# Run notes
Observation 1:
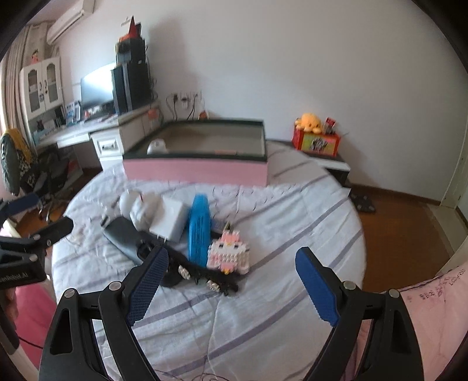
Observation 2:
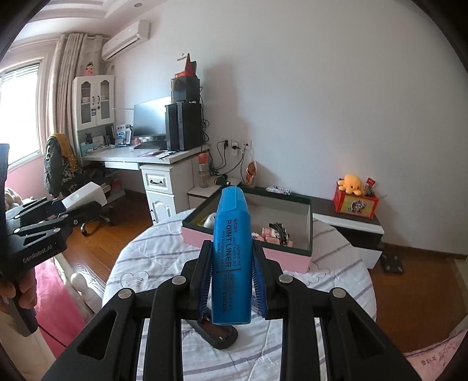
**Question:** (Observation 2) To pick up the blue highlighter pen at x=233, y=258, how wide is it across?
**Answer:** The blue highlighter pen at x=233, y=258 is roughly 2.2 centimeters across.

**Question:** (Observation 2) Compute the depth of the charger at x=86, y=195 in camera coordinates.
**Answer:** The distance from the camera to the charger at x=86, y=195 is 14.8 centimeters.

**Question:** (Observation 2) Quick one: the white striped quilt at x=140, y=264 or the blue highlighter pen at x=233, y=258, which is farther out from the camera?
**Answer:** As for the blue highlighter pen at x=233, y=258 and the white striped quilt at x=140, y=264, the farther away is the white striped quilt.

